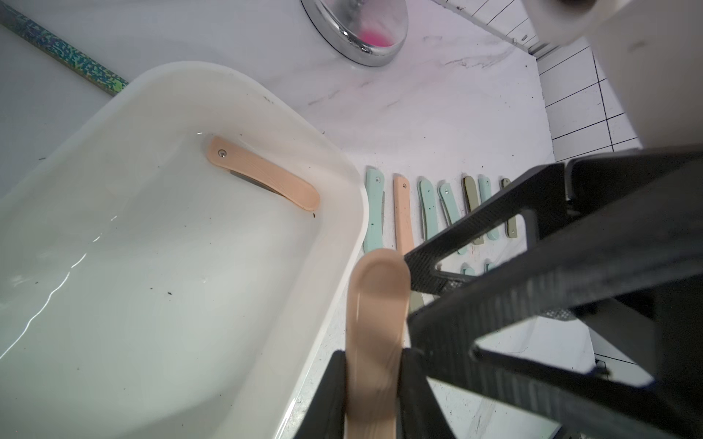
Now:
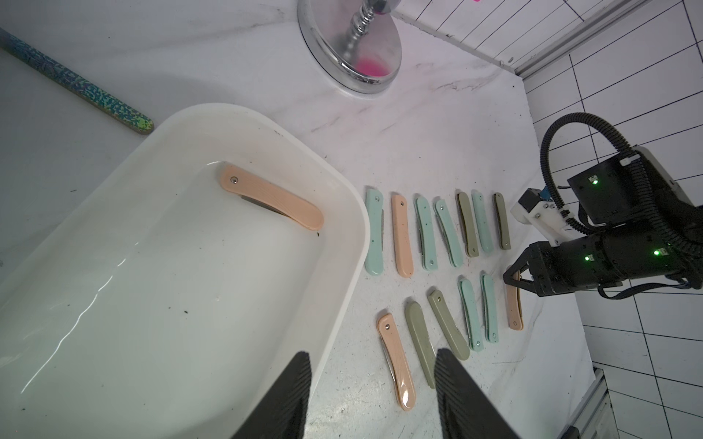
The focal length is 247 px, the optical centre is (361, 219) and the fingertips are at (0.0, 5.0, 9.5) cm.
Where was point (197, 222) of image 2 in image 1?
[182, 197]
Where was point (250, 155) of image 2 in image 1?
[240, 126]
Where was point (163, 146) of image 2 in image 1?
[137, 107]
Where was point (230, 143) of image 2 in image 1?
[216, 111]
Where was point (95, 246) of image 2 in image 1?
[64, 219]
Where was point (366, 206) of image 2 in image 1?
[365, 186]
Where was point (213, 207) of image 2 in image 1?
[199, 183]
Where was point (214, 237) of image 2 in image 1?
[200, 215]
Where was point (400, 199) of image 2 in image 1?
[403, 181]
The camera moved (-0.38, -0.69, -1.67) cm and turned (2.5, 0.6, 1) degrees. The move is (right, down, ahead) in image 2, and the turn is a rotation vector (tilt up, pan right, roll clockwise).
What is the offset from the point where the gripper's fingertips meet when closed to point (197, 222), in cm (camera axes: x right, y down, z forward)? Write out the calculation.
Same point in image 1: (182, 197)
Lens distortion: small
Without the rotation = (182, 197) rotated by (-2.5, -0.6, -1) degrees = (178, 211)
Shift in x = 178 - 197 = -19 px
Pixels from centre = 178 - 361 = -183 px
Depth = (focal length · move right - pixels from centre · move ahead) / shift = (247 · (-0.38) - (-183) · (-1.67)) / (-19) = (-93.86 - 305.61) / (-19) = -399.47 / (-19) = 21.0 cm
Right of the camera = (x - centre x) · depth / focal length = (197 - 361) · 21.0 / 247 = -13.9 cm
Down from the camera = (y - centre y) · depth / focal length = (222 - 219) · 21.0 / 247 = 0.3 cm
Offset = (right, down, depth) - fingertips = (-13.9, 0.3, 21.0) - (0.0, 5.0, 9.5) = (-13.9, -4.7, 11.5) cm
Between the fingers? no
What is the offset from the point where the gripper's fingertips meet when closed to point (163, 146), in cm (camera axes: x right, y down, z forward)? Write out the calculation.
Same point in image 1: (137, 107)
Lens distortion: small
Without the rotation = (137, 107) rotated by (-2.5, -0.6, -1) degrees = (135, 123)
Shift in x = 135 - 163 = -28 px
Pixels from centre = 135 - 361 = -226 px
Depth = (focal length · move right - pixels from centre · move ahead) / shift = (247 · (-0.38) - (-226) · (-1.67)) / (-28) = (-93.86 - 377.42) / (-28) = -471.28 / (-28) = 16.8 cm
Right of the camera ≈ -13.5 cm
Down from the camera ≈ -4.7 cm
Offset = (right, down, depth) - fingertips = (-13.5, -4.7, 16.8) - (0.0, 5.0, 9.5) = (-13.5, -9.7, 7.3) cm
Between the fingers? no
